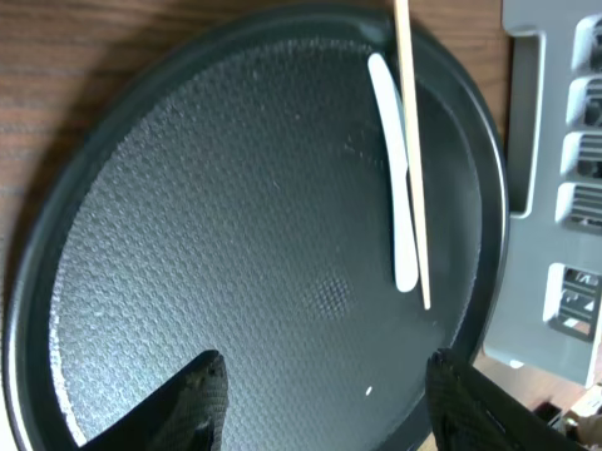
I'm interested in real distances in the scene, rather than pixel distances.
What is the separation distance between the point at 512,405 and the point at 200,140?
7.23 inches

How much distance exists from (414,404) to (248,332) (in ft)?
0.659

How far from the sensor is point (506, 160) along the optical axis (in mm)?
355

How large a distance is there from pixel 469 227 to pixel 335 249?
0.145 metres

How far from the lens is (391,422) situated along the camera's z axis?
35.3 centimetres

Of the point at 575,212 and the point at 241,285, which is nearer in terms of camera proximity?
the point at 241,285

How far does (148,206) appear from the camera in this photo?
8.06 inches

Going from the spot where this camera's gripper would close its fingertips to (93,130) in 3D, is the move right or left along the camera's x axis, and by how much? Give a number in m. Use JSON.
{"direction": "left", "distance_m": 0.089}

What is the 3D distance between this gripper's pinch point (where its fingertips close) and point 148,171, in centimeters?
14.5

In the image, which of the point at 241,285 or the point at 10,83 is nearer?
the point at 10,83

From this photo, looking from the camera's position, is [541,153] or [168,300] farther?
[541,153]

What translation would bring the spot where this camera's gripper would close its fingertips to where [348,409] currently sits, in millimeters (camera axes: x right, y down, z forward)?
(32, 111, 223)

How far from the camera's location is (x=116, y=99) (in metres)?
0.172

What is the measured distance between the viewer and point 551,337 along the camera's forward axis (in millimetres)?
347

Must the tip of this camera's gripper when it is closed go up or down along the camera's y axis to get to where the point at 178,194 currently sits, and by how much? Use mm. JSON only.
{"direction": "up", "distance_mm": 49}

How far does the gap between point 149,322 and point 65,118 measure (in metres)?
0.106

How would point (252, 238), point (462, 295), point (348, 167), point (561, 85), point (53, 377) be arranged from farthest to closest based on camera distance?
1. point (462, 295)
2. point (561, 85)
3. point (348, 167)
4. point (252, 238)
5. point (53, 377)

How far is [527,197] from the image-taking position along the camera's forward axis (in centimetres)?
33.3

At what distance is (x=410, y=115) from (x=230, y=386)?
204 mm

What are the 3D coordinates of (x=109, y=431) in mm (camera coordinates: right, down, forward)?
(-28, 30, 61)

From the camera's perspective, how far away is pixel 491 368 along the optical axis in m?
0.435

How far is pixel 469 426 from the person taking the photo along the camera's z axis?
70 millimetres

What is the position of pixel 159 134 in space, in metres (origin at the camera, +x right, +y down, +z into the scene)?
(-0.067, -0.043, 0.199)

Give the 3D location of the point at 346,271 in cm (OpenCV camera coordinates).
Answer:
(3.2, 3.2, 28.4)

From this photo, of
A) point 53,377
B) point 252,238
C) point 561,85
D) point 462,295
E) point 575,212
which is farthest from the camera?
point 462,295

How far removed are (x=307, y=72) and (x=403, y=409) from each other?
295 mm

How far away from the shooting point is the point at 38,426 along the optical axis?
0.187 m
